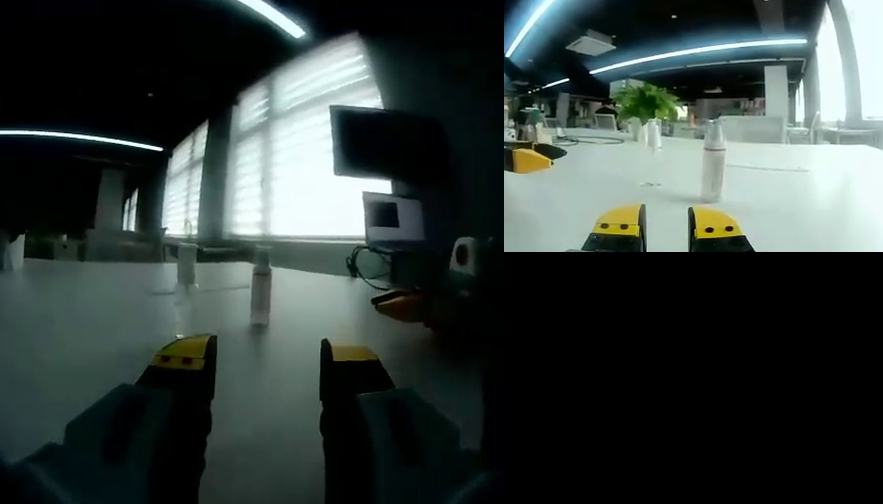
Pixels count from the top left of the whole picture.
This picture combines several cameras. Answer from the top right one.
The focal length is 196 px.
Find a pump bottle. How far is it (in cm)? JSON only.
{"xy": [713, 161], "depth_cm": 27.1}
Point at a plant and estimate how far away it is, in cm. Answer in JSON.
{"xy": [645, 103], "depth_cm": 96.8}
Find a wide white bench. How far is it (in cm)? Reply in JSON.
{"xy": [812, 208], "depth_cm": 20.4}
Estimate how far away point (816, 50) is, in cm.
307.0
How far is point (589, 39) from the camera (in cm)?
349.9
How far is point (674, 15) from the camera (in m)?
2.989
